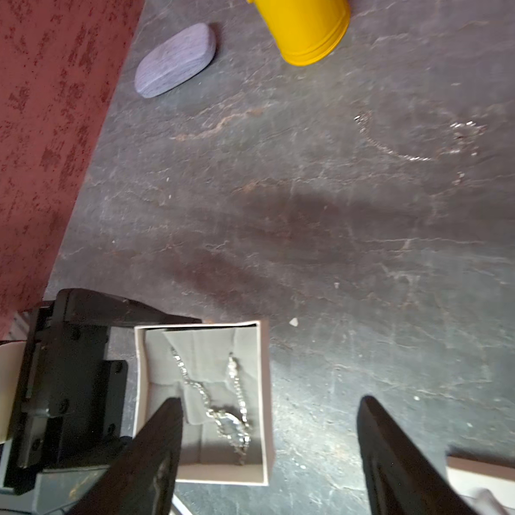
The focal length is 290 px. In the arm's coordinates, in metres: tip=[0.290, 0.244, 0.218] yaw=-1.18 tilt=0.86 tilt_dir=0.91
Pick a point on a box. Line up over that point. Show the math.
Box: at (208, 464)
Going straight down, the gripper lands at: (377, 363)
Offset right in the image: about -0.063 m
Offset up in the image: about -0.039 m
Image right, in the arm's axes = (cos(yaw), sin(yaw)) = (cos(-1.18), sin(-1.18)) = (0.381, -0.925)
Image up, in the arm's axes = (-sin(yaw), cos(yaw)) = (0.925, 0.381)
Move = offset right * image right + offset up * image up = -0.063 * (0.381, -0.925) + (-0.039) * (0.925, 0.381) = (-0.060, 0.043) m
New position = tip + move = (0.290, 0.244) + (-0.060, 0.043) = (0.230, 0.287) m
Length of the move = sqrt((-0.060)^2 + 0.043^2) = 0.074 m
Lined up before the move (within 0.02 m)? 0.074 >= 0.02, so no
